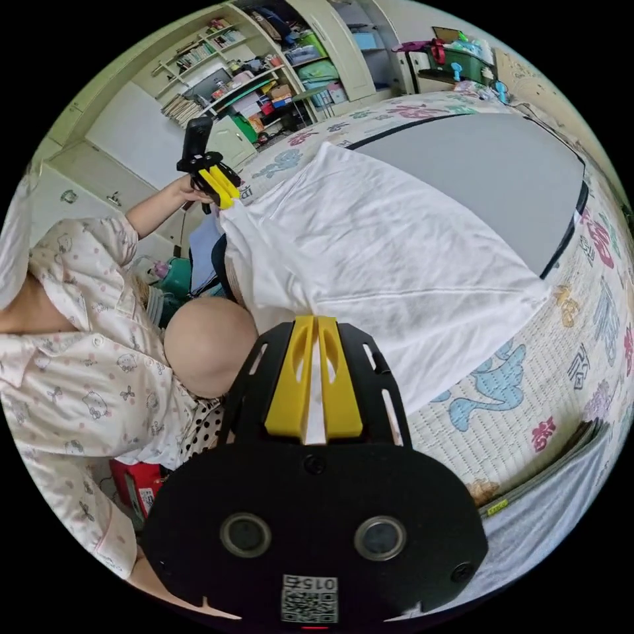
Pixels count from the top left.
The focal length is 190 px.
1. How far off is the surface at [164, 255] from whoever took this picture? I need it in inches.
81.6 inches from the camera.
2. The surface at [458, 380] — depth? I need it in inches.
9.2 inches, roughly.
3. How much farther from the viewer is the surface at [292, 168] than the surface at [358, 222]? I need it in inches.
Roughly 9.5 inches farther from the camera.
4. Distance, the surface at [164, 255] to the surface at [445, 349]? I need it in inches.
approx 126.9 inches
